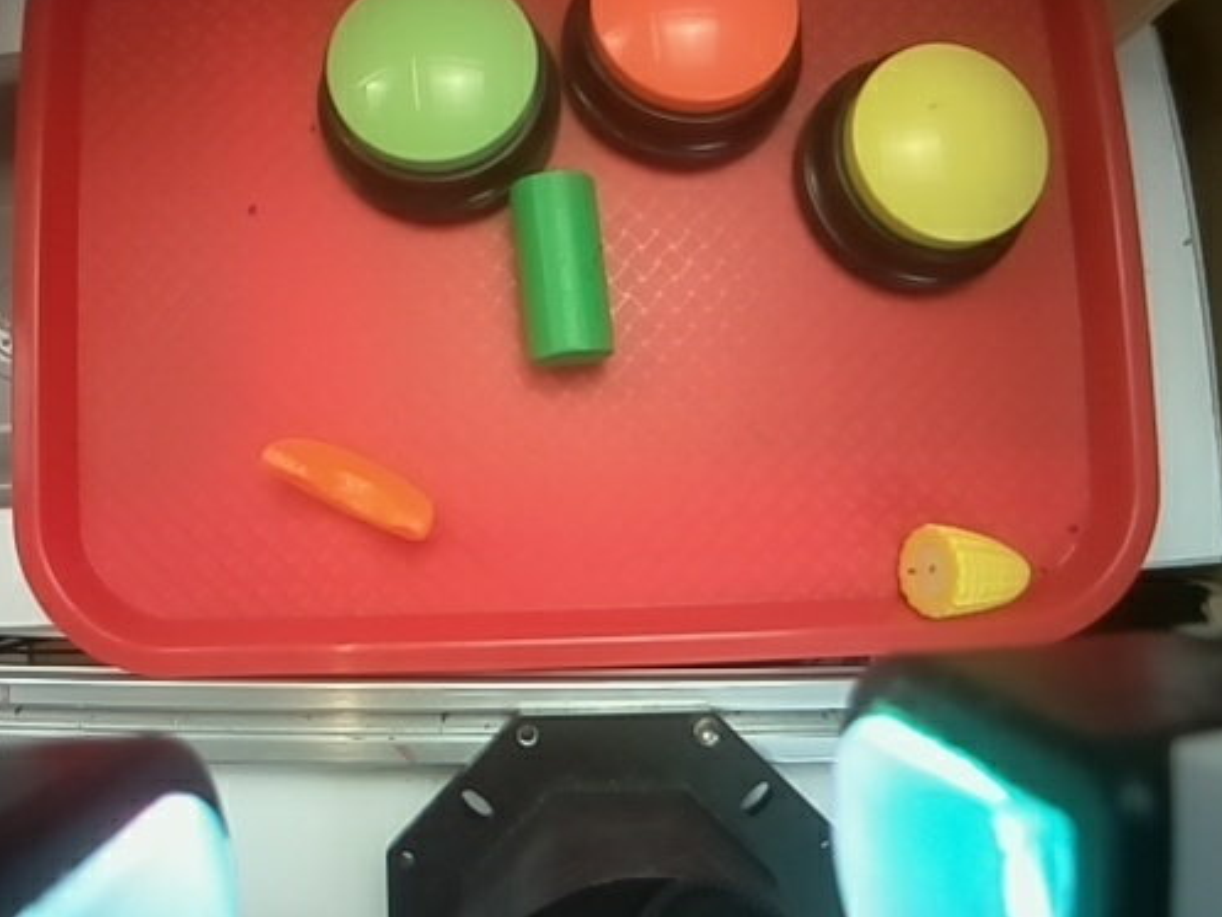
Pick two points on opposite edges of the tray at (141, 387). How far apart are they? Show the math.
Actual size: about 40.7 cm
Edges: (15, 285), (1142, 285)
Apparent size = 1142 - 15 = 1127 px
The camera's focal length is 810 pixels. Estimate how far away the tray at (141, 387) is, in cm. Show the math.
Depth = focal length * actual size / apparent size = 810 * 40.7 / 1127 = 29.3 cm
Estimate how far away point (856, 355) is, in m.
0.29
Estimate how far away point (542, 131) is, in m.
0.28
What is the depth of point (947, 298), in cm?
29.5
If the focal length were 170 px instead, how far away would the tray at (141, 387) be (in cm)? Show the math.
Depth = focal length * actual size / apparent size = 170 * 40.7 / 1127 = 6.1 cm
